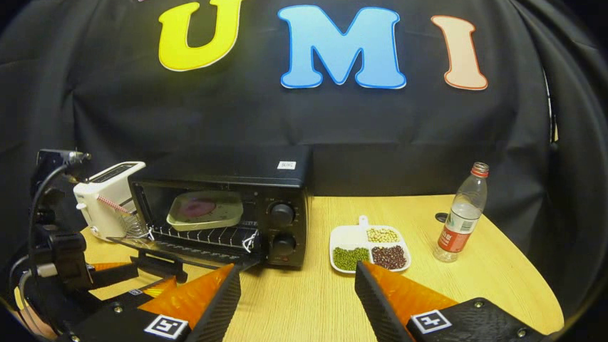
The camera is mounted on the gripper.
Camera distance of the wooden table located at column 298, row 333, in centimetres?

Close to 22.8 centimetres.

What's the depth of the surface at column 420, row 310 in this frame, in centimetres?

7.2 centimetres from the camera.

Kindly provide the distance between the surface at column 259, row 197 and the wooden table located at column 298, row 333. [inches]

roughly 8.8 inches

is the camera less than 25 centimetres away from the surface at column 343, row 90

Nope

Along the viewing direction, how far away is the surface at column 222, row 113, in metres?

Close to 0.551 metres.

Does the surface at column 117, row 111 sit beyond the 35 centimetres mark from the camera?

Yep

